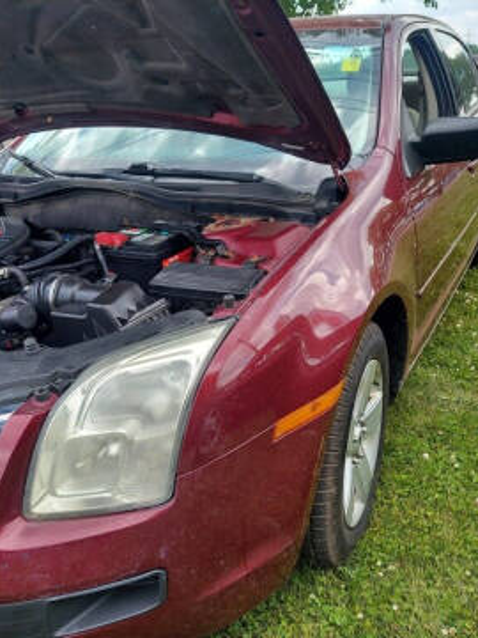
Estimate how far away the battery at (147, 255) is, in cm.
220.5
